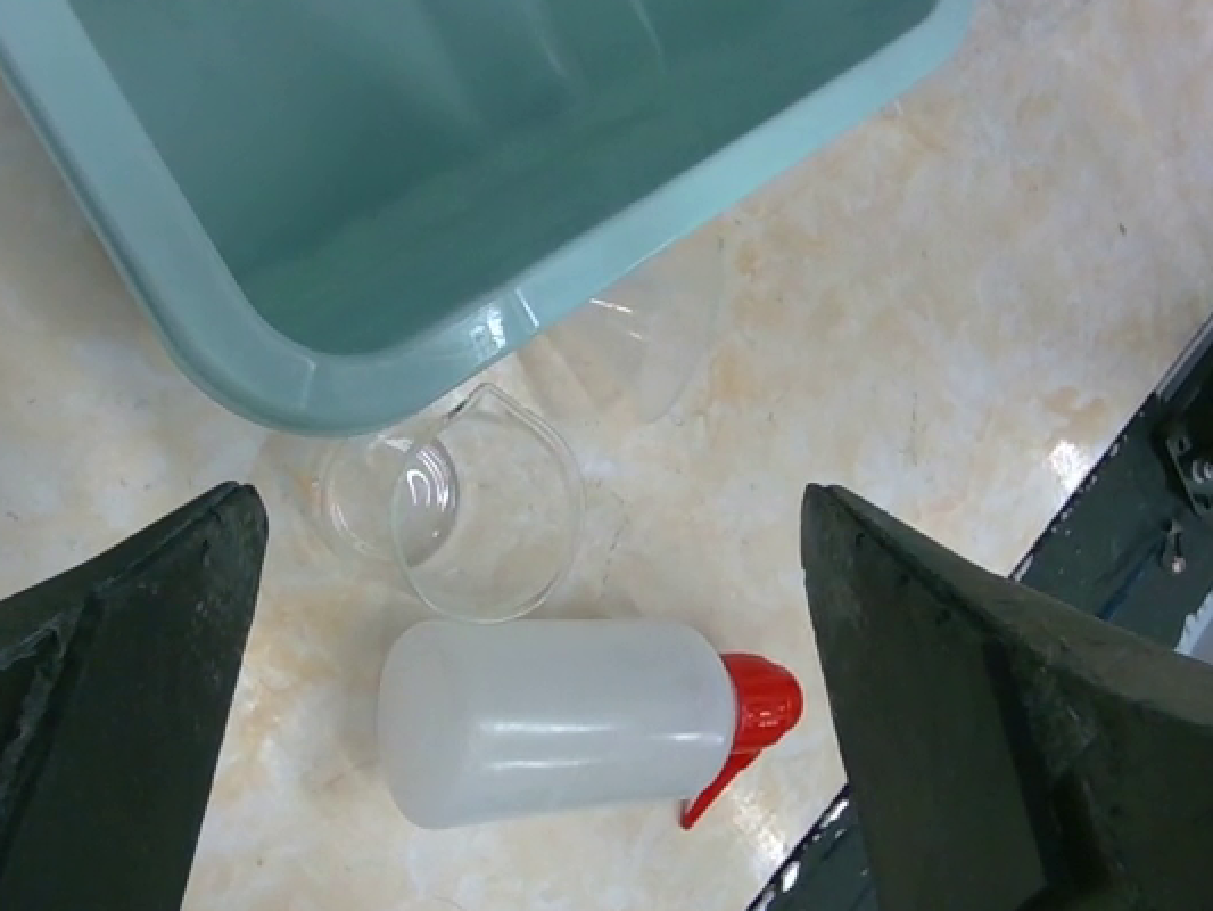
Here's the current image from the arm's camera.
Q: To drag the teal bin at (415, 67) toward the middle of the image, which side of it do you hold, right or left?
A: Right
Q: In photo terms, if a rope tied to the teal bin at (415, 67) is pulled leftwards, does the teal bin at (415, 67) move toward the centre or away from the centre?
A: Away from the centre
